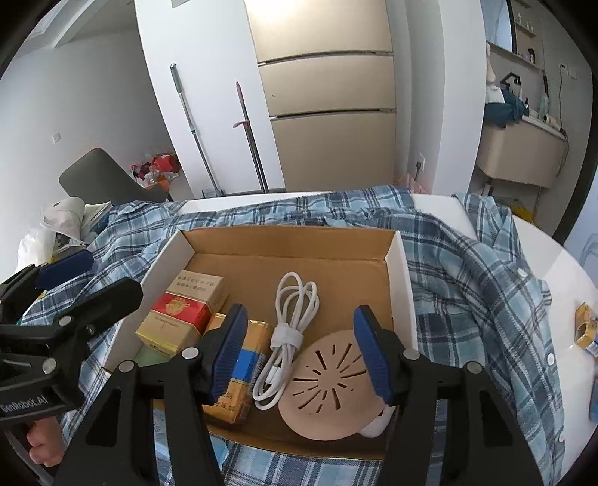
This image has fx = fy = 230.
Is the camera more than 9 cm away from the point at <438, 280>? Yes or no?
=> Yes.
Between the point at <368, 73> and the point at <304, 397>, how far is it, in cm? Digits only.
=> 95.4
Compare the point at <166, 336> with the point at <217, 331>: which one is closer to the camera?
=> point at <217, 331>
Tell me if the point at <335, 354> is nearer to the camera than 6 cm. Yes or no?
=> No.
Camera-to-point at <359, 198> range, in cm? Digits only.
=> 30.8
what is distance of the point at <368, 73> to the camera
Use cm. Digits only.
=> 64.6
